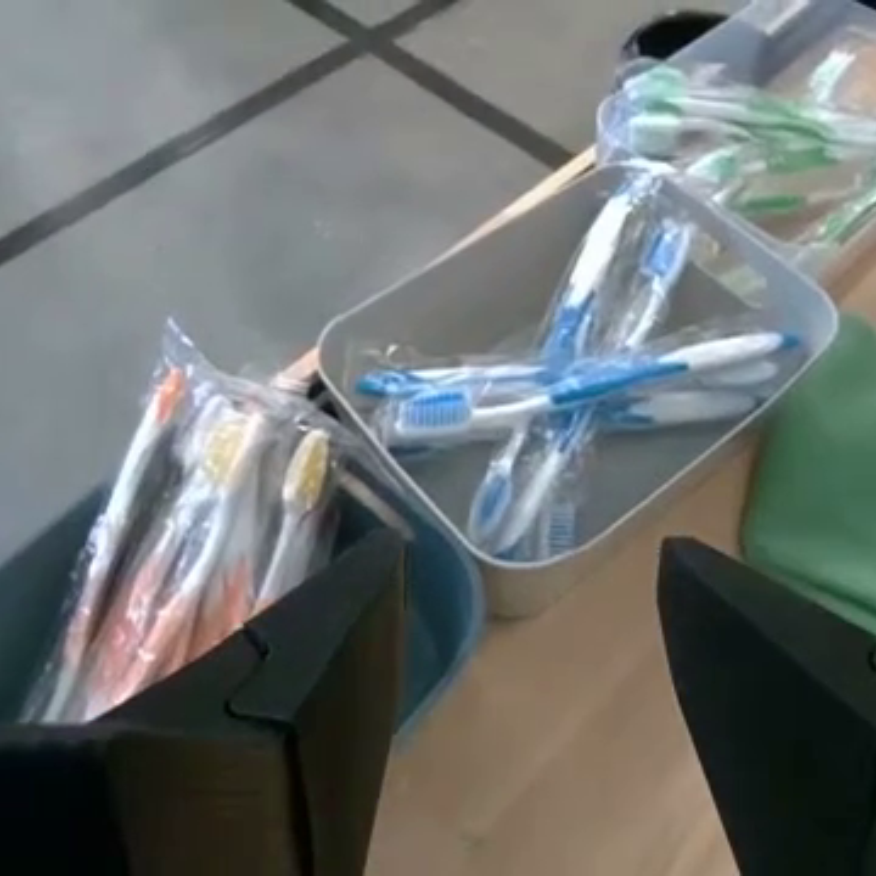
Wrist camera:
How far ahead of the fingertips, along the gripper's axis, is the green cloth located at (855, 512)? Reply in plain English. In the gripper's forward direction, the gap from the tips to the green cloth located at (855, 512) measures 23.3 cm.
left or right of the jaws: the green cloth located at (855, 512)
Reply in plain English. To line up with the green cloth located at (855, 512), the gripper must shift right.
